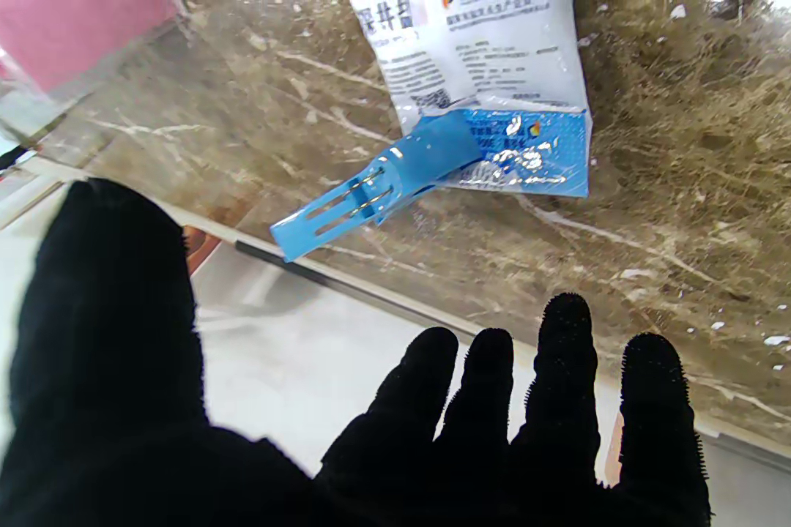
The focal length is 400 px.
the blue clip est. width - 3.0 centimeters.
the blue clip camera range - 21.1 centimeters.
